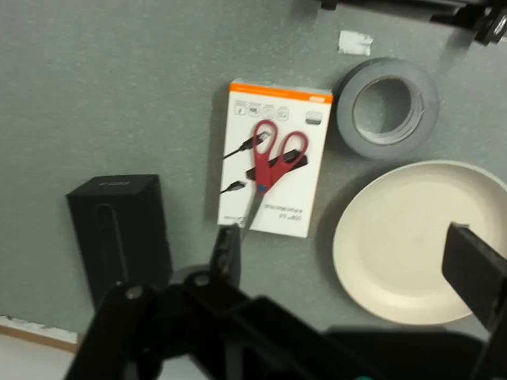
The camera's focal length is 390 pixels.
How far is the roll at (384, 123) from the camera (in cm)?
45.6
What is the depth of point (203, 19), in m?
0.500
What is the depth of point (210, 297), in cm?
10.8
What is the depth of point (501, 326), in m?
0.088
